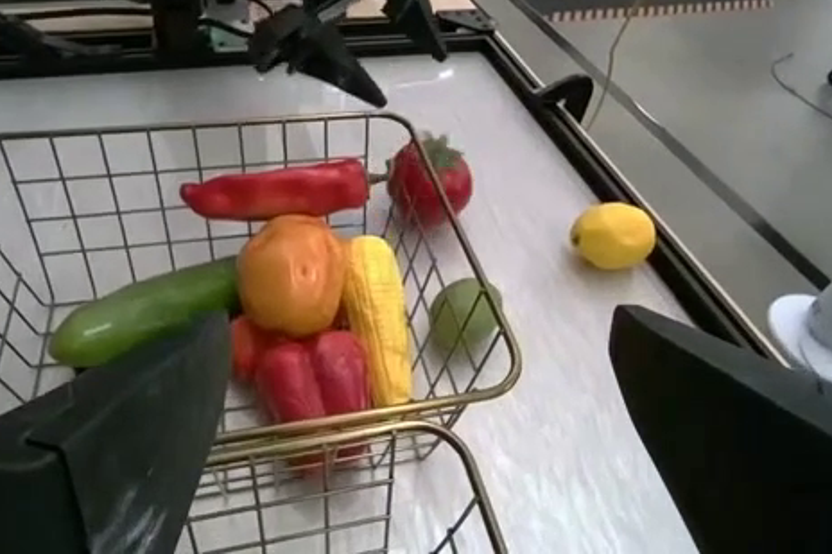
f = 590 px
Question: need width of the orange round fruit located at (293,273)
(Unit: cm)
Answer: Approximately 6.1 cm.

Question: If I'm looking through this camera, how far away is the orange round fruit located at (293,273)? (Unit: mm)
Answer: Roughly 325 mm from the viewpoint.

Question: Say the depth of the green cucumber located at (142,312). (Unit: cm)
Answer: About 34.7 cm from the camera.

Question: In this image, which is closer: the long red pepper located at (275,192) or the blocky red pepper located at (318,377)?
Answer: The blocky red pepper, I think.

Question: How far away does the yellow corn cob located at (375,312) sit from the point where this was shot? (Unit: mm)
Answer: It's 358 mm away.

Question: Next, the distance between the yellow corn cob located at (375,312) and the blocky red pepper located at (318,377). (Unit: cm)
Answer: Around 6.1 cm.

